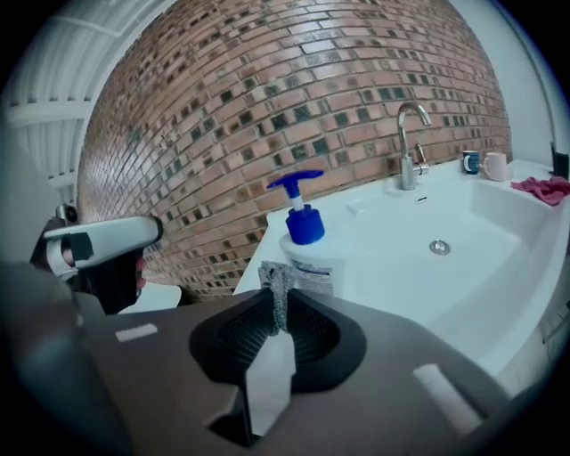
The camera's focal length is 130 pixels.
The soap dispenser located at 306,242 is at a depth of 10.3 centimetres.
The small grey cloth located at 275,284 is at a depth of 10.3 centimetres.
Pixel 256,118 is at a depth of 37.3 centimetres.
